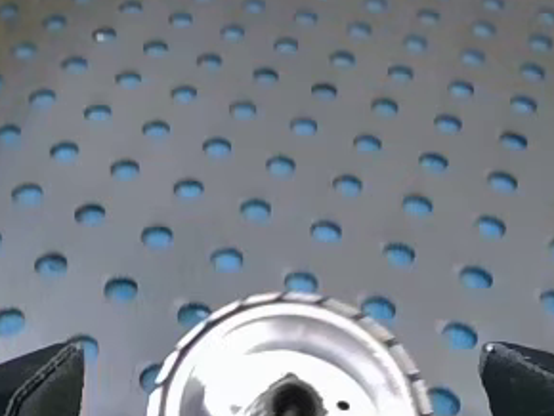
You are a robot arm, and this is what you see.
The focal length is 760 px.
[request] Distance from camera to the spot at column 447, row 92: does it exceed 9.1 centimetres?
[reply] yes
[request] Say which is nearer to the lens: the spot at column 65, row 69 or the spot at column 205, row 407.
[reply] the spot at column 205, row 407
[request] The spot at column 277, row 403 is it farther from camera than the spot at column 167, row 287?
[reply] no
